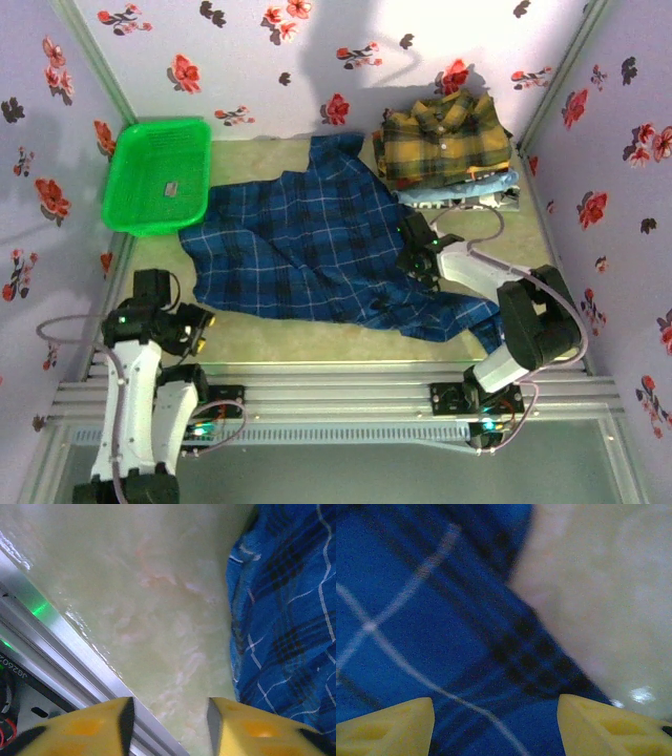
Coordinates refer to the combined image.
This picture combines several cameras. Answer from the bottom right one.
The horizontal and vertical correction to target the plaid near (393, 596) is 4.8 cm to the left and 3.9 cm up.
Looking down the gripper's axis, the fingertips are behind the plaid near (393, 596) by 2.9 cm.
